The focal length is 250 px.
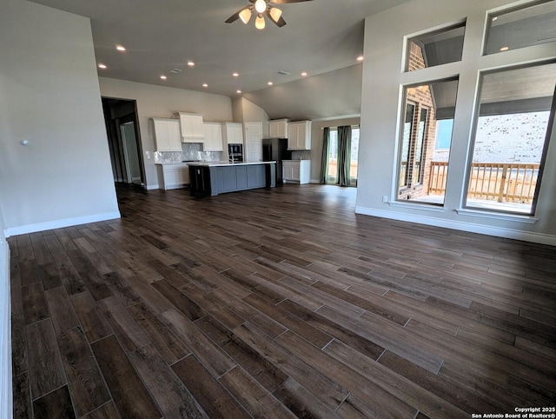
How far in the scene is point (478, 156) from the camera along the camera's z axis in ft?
12.1

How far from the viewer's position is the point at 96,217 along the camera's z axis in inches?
179

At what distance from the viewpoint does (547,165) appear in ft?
10.4

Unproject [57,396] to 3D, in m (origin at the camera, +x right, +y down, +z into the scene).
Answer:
(-1.12, 0.95, 1.29)

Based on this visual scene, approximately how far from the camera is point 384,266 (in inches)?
106

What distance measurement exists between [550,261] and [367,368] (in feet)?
9.29

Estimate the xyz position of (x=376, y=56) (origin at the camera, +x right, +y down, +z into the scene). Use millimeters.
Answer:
(1649, -2565, 4242)

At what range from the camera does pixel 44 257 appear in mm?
3018

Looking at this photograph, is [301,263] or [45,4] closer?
[301,263]

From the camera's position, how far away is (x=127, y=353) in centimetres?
156

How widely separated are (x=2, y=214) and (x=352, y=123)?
9.00 m

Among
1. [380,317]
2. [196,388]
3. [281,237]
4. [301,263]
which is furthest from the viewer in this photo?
[281,237]

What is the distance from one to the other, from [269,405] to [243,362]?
304 mm

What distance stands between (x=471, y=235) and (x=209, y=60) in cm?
629

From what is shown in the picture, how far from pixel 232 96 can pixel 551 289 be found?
10110 millimetres

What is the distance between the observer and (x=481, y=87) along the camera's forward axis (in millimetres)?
3482

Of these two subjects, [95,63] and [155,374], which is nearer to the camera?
[155,374]

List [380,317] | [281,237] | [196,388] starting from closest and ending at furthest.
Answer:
[196,388]
[380,317]
[281,237]

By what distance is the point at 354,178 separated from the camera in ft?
30.6

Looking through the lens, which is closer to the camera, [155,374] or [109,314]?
[155,374]

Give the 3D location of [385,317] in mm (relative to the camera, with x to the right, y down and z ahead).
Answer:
(791, 797, 1870)

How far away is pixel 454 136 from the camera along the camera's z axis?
372cm

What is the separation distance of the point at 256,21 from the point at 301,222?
10.1 ft
